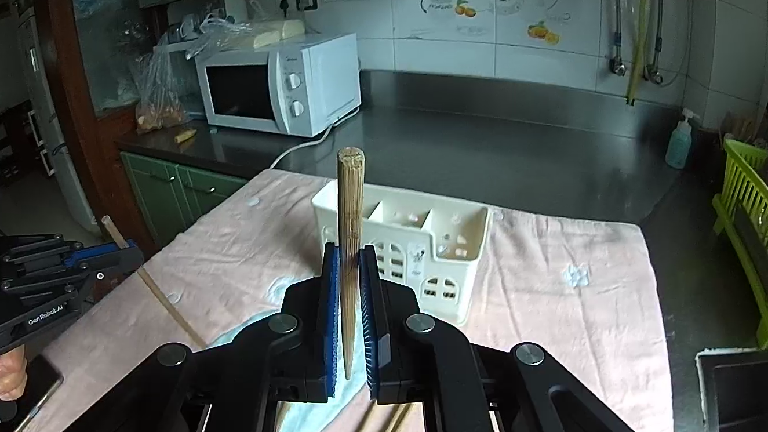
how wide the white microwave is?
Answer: That'd be about 24.8 centimetres.
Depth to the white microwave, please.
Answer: It's roughly 89.9 centimetres from the lens.
